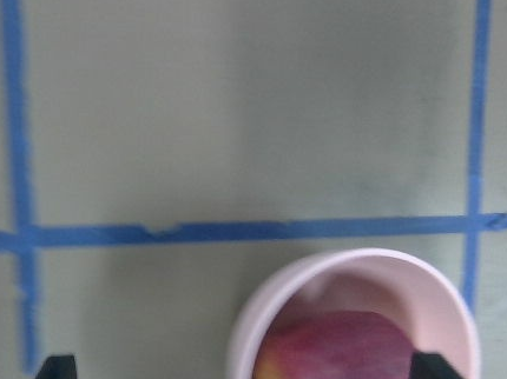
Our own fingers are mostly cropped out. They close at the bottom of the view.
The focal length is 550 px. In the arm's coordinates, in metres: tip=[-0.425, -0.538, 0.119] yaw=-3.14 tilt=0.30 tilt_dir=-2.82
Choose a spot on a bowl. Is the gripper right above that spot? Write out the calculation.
Bowl: at (389, 283)
Going straight down, the gripper lands at: (165, 291)
Offset right in the image ≈ 0.113 m
Offset up in the image ≈ 0.000 m
Image right, in the arm's axes = (cos(yaw), sin(yaw)) = (cos(-3.14), sin(-3.14)) = (-1.000, -0.002)
Image up, in the arm's axes = (-sin(yaw), cos(yaw)) = (0.002, -1.000)
Move = offset right × image right + offset up × image up = 0.113 × (-1.000, -0.002) + 0.000 × (0.002, -1.000) = (-0.113, 0.000) m
Goal = tip + move = (-0.425, -0.538) + (-0.113, 0.000) = (-0.538, -0.538) m
Length of the move = √((-0.113)² + 0.000²) = 0.113 m
Lined up (within 0.02 m)? 0.113 ≥ 0.02, so no
